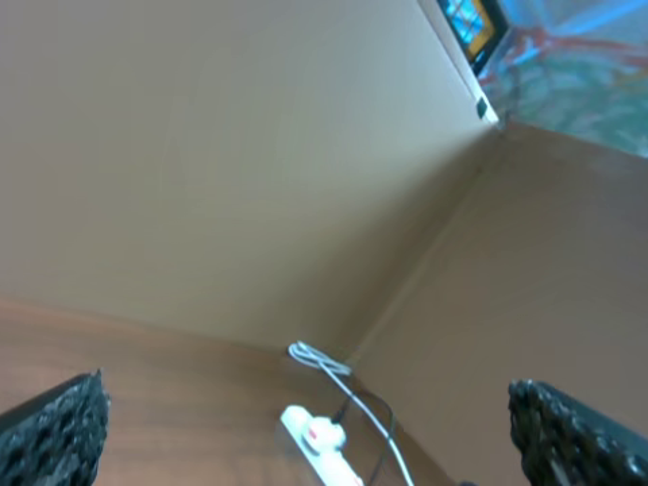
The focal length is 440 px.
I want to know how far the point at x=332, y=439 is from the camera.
67.2 cm

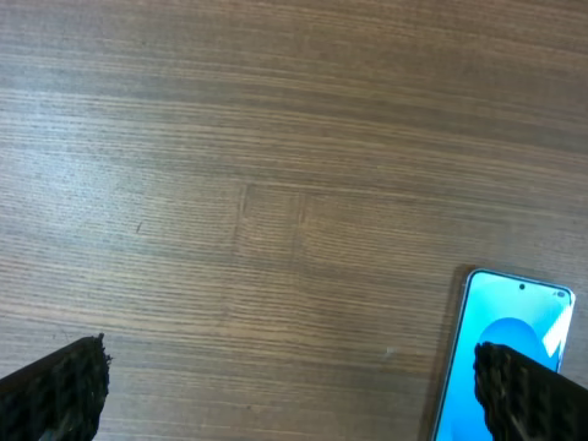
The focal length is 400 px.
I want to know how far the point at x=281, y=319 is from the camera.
24.5 cm

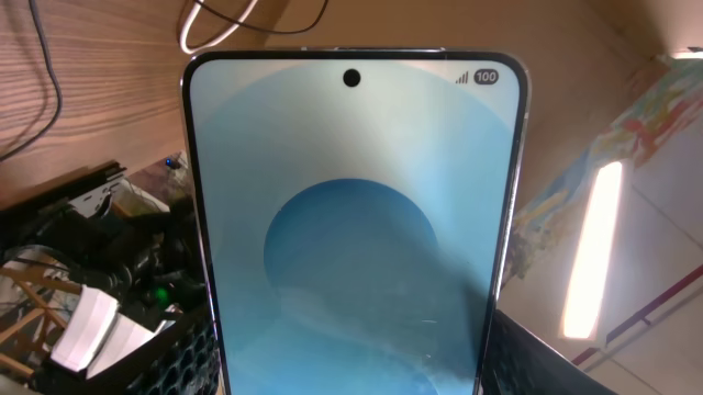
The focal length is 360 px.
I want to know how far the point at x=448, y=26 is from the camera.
78.5 cm

